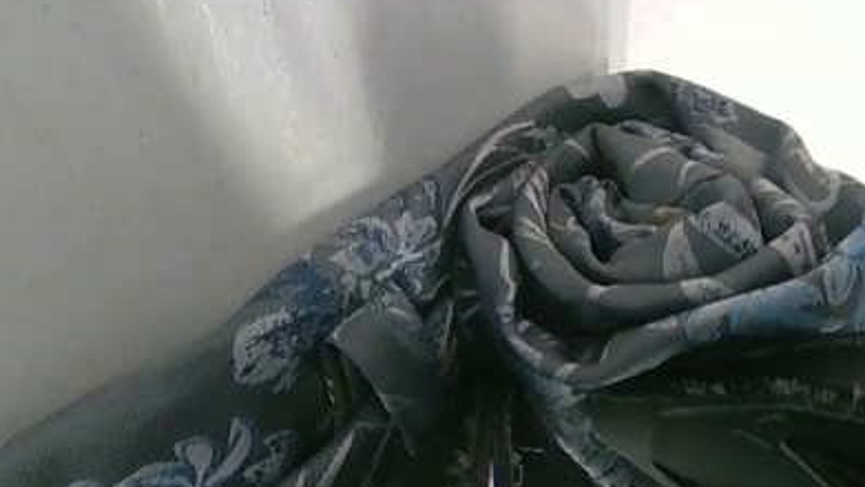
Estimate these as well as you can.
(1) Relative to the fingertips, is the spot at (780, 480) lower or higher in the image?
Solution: lower
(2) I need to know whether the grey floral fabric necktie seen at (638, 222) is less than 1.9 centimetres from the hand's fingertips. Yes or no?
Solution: no
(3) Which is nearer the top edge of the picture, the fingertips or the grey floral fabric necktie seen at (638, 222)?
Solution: the grey floral fabric necktie seen at (638, 222)
